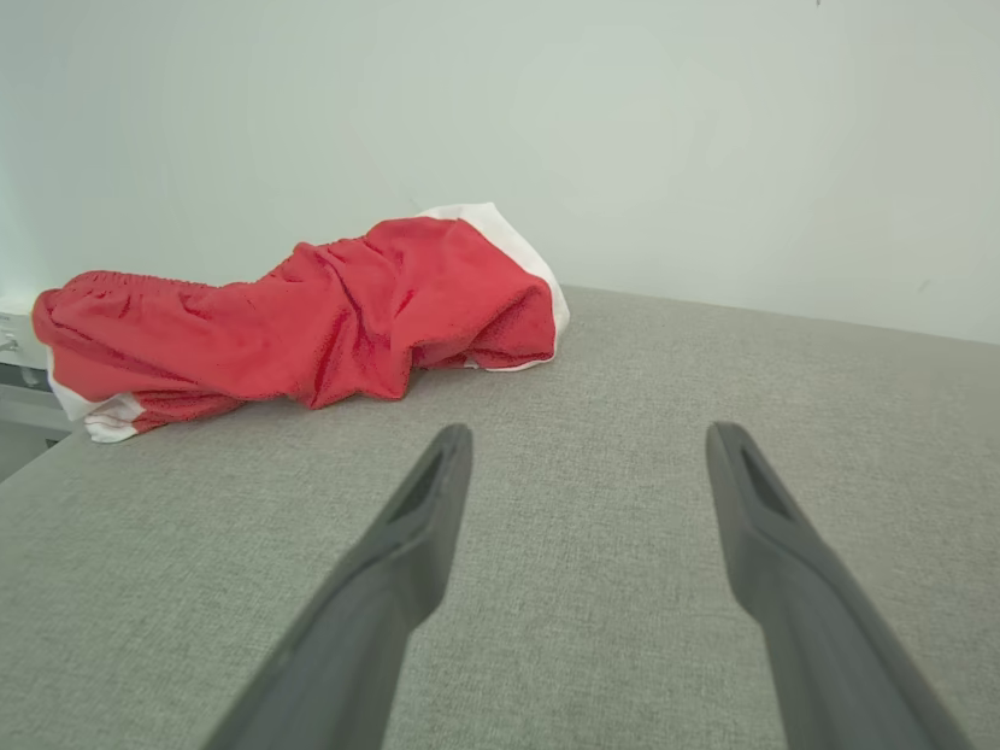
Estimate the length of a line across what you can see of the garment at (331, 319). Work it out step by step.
Actual size ≈ 26.1 cm
Edges: (49, 371), (556, 278)
Size in pixels = √((556 - 49)² + (371 - 278)²) = 515 px
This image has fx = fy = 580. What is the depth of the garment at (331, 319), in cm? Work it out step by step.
Depth = focal length · actual size / size in pixels = 580 · 26.1 / 515 = 29.4 cm
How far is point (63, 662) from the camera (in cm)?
19.2
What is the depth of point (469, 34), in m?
0.57
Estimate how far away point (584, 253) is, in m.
0.66
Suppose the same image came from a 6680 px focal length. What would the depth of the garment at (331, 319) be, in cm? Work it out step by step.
Depth = focal length · actual size / size in pixels = 6680 · 26.1 / 515 = 338.5 cm
